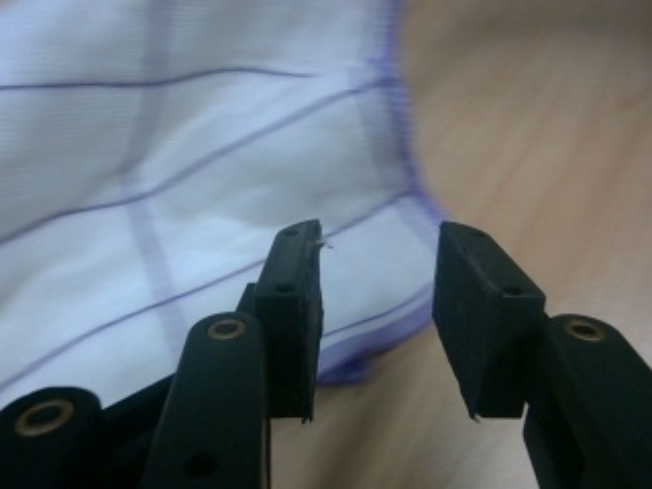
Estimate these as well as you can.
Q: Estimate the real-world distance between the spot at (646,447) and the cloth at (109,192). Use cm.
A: 18.4 cm.
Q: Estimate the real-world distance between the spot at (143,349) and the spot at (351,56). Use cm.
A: 16.0 cm.
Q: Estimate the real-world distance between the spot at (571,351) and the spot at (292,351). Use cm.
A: 4.3 cm.
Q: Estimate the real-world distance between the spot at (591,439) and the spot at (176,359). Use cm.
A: 11.9 cm.
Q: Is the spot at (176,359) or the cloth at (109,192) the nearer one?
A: The spot at (176,359).
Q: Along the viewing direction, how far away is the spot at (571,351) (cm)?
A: 6.3 cm.
